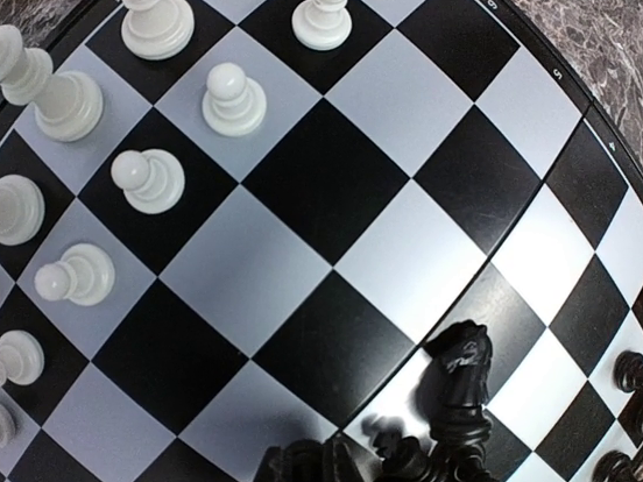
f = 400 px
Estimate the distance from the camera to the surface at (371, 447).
10.3cm
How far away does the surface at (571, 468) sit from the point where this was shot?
11.5cm
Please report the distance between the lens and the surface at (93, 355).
9.2cm
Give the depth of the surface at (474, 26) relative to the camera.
10.7cm
